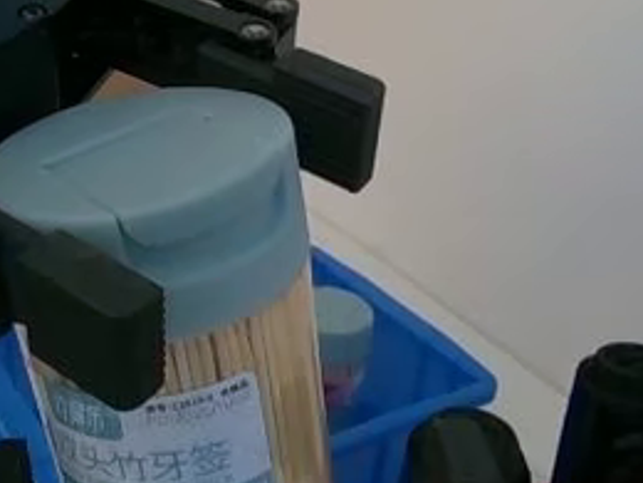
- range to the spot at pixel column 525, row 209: 64.1 cm.
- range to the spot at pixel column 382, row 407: 58.6 cm.
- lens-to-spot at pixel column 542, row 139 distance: 61.7 cm.
